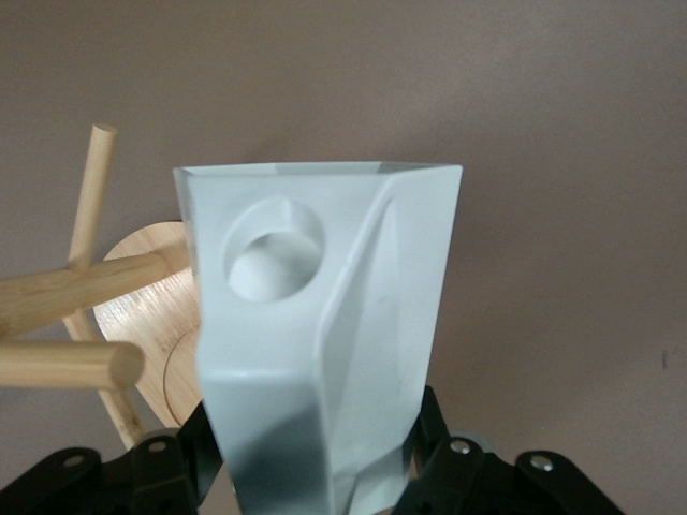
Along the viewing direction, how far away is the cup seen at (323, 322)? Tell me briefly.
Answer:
About 8.5 centimeters from the camera.
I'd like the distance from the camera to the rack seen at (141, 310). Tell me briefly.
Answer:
Looks like 34.2 centimeters.
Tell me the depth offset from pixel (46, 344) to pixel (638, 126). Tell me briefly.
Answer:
31.2 centimeters, approximately.
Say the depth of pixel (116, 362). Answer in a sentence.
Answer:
It's roughly 8.1 centimeters from the lens.
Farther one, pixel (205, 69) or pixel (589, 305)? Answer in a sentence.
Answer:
Pixel (589, 305), it's more distant.
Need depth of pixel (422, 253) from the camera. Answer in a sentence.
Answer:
It's about 11.6 centimeters away.
